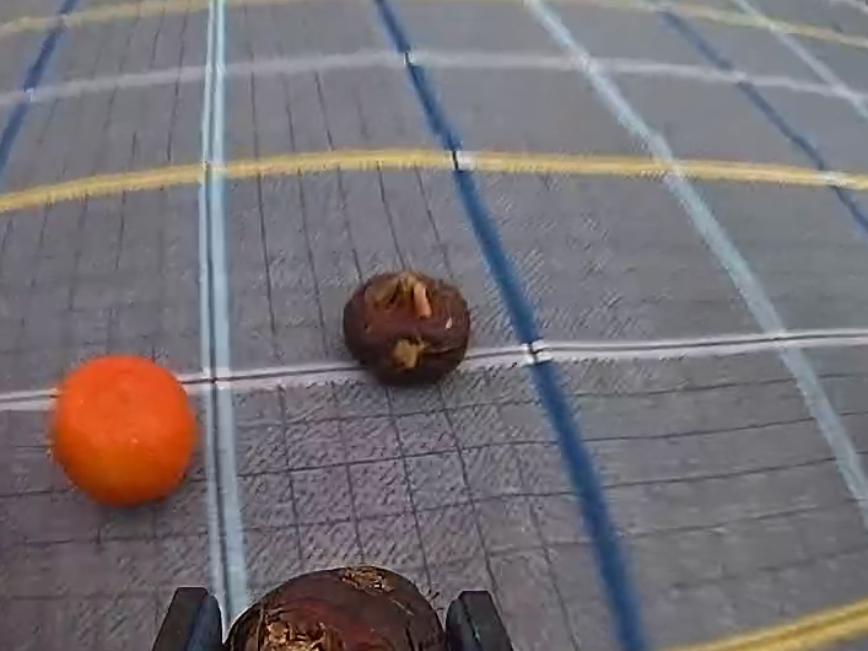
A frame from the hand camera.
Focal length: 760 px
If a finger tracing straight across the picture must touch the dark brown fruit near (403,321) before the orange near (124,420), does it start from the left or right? right
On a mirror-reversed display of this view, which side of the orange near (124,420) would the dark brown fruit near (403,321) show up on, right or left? left
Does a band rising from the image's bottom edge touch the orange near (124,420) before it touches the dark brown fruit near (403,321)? yes
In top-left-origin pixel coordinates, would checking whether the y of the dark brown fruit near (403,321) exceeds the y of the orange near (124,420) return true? no
